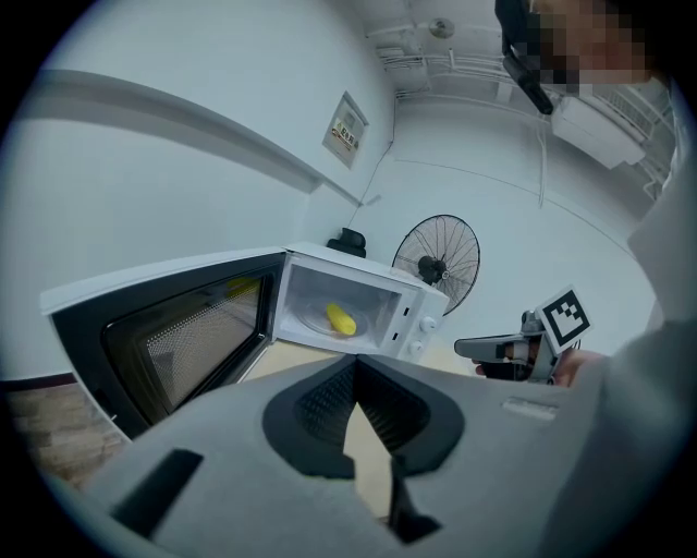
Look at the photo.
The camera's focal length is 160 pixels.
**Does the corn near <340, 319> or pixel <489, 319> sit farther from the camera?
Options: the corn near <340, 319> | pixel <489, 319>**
pixel <489, 319>

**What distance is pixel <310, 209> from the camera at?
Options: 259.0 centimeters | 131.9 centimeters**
131.9 centimeters

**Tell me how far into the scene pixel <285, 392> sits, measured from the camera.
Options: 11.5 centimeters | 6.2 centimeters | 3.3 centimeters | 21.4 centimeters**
6.2 centimeters

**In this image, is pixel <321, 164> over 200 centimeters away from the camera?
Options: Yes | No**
No

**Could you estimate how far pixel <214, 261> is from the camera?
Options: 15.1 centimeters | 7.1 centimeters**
15.1 centimeters

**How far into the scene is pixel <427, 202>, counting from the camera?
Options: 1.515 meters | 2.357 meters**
1.515 meters

